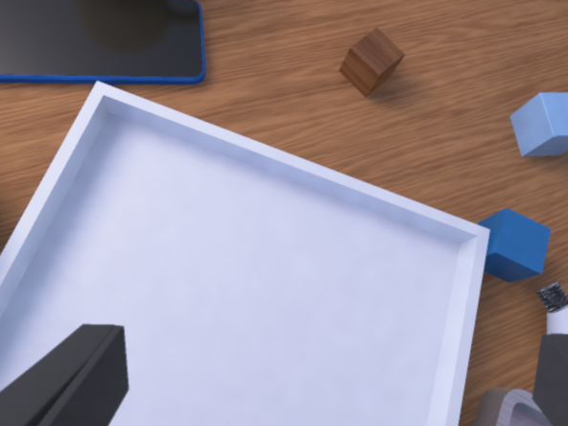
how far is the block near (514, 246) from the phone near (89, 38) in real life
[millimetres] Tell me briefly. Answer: Around 317 mm, point to point.
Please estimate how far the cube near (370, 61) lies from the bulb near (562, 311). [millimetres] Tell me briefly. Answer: Around 211 mm, point to point.
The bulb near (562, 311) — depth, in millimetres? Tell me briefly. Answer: Around 309 mm.
